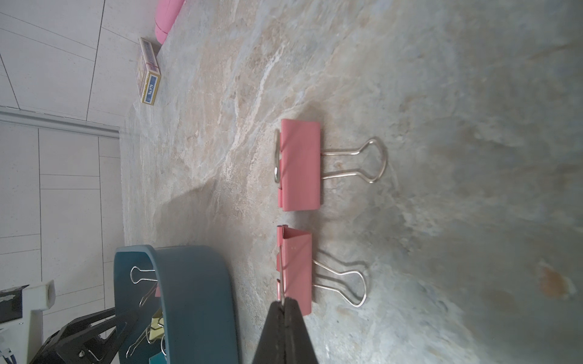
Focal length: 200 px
Operator: Find the depth of point column 277, row 320. (in inches) Use a full sentence.
Robot: Measured from the camera, point column 277, row 320 is 3.1 in away.
Operator: Now determine: point column 403, row 218 or point column 105, row 301, which is farther from the camera? Use a full sentence.
Robot: Depth comparison of point column 403, row 218 and point column 105, row 301: the farther is point column 105, row 301.
Operator: Is it point column 465, row 30 or point column 107, row 269 that's closer to the camera? Use a full sentence.
Robot: Of point column 465, row 30 and point column 107, row 269, the camera is closer to point column 465, row 30.
Operator: Is point column 45, row 279 further away from the camera than point column 208, row 165?
Robot: yes
Operator: Using depth, how far is point column 105, row 301 from point column 208, row 165 in inches? Use a full sentence.
Robot: The estimated distance from point column 208, row 165 to point column 105, row 301 is 26.9 in.
Operator: Measure the straight-line distance from point column 277, row 320 to point column 465, row 30. (in inches) Use a full sentence.
Robot: Point column 277, row 320 and point column 465, row 30 sit about 5.2 in from each other.
